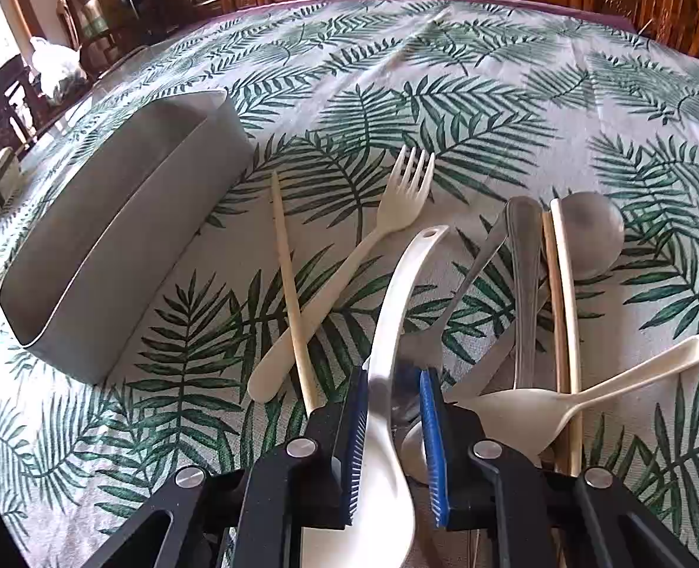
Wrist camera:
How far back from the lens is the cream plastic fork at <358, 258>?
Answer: Roughly 17.7 centimeters.
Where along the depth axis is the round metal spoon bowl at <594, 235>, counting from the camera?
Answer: Roughly 14.6 centimeters.
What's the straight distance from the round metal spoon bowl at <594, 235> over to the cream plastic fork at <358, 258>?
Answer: Roughly 11.8 centimeters.
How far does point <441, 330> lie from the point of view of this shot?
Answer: Roughly 15.2 centimeters.
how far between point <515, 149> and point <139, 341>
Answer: Roughly 26.0 centimeters.
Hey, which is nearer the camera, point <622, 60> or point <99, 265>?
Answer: Point <99, 265>.
